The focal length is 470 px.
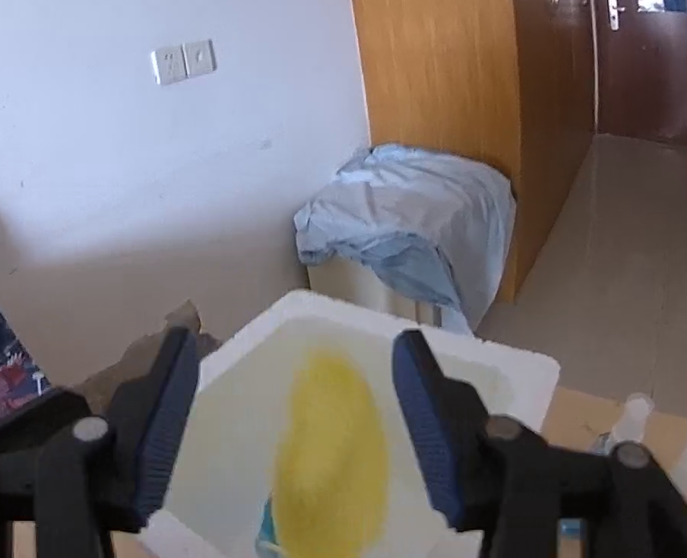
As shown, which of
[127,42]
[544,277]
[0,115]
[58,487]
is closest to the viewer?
[58,487]

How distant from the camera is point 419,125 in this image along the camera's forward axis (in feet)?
5.201

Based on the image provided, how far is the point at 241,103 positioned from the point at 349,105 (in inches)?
20.05

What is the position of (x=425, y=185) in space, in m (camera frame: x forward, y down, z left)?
(1.431, -0.287, -0.262)

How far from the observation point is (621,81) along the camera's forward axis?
2994 mm

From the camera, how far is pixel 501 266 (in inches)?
58.74

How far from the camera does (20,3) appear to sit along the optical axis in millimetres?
639

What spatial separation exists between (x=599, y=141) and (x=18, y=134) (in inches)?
147.21

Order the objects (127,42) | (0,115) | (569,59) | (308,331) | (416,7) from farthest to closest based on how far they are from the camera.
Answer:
1. (569,59)
2. (416,7)
3. (127,42)
4. (0,115)
5. (308,331)

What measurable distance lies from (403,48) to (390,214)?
0.614 meters

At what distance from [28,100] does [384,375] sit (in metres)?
0.898

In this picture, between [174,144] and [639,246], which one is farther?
[639,246]

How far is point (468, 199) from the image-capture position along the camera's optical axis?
4.440ft

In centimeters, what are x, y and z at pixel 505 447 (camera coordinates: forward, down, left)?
(8.0, 3.2, -3.1)

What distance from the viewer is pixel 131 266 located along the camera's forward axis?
3.443 ft

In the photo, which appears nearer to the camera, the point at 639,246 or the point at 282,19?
the point at 282,19

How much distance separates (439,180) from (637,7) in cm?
285.7

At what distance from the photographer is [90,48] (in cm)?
80.4

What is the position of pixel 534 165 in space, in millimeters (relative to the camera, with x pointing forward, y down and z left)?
(1606, -403, -724)

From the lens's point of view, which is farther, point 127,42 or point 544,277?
point 544,277

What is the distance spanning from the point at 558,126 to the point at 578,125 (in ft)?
2.404

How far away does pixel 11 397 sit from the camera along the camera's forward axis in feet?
1.463

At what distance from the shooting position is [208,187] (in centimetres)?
118.1
